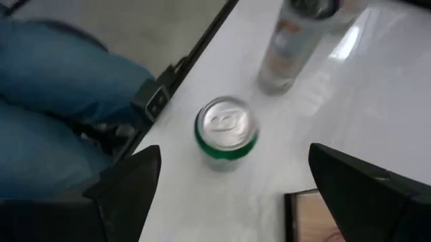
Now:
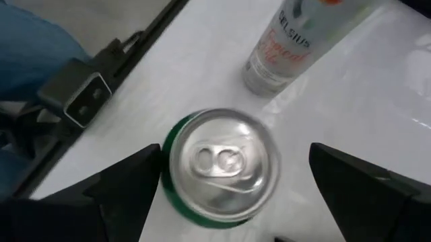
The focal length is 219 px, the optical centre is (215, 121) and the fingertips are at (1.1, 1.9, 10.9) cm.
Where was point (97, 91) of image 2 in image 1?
[161, 97]
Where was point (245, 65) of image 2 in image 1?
[258, 72]
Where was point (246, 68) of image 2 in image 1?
[259, 74]
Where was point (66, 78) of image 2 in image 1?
[145, 90]
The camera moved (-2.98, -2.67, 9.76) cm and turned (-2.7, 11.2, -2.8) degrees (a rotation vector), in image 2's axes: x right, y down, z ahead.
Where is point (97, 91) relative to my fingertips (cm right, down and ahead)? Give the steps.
In image 1: (161, 97)
Lens distortion: small
Corrected for the turn = (161, 97) rotated by (2.7, -11.2, 2.8) degrees = (114, 80)
Parallax in x = 114 - 97 = 17 px
Pixels from centre = 114 - 215 = -101 px
Depth = (focal length · move right - pixels from centre · move ahead) / parallax = (219 · (-2.98) - (-101) · 9.76) / 17 = (-652.62 - (-985.76)) / 17 = 333.14 / 17 = 19.6 cm
Right of the camera = (x - centre x) · depth / focal length = (97 - 215) · 19.6 / 219 = -10.6 cm
Down from the camera = (y - centre y) · depth / focal length = (91 - 121) · 19.6 / 219 = -2.7 cm
From the fingertips = (right, down, depth) - fingertips = (-10.6, -2.7, 19.6) - (1.1, 1.9, 10.9) = (-11.7, -4.6, 8.7) cm
Would closing now pinch that exact spot? no
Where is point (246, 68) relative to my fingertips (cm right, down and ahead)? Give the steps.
In image 1: (259, 74)
Lens distortion: small
Corrected for the turn = (259, 74) rotated by (2.7, -11.2, 2.8) degrees = (218, 65)
Parallax in x = 218 - 246 = -28 px
Pixels from centre = 218 - 215 = 3 px
Depth = (focal length · move right - pixels from centre · move ahead) / parallax = (219 · (-2.98) - 3 · 9.76) / (-28) = (-652.62 - 29.28) / (-28) = -681.9 / (-28) = 24.4 cm
Right of the camera = (x - centre x) · depth / focal length = (246 - 215) · 24.4 / 219 = 3.5 cm
Down from the camera = (y - centre y) · depth / focal length = (68 - 121) · 24.4 / 219 = -5.9 cm
From the fingertips = (right, down, depth) - fingertips = (3.5, -5.9, 24.4) - (1.1, 1.9, 10.9) = (2.4, -7.8, 13.5) cm
Would closing now pinch that exact spot? no
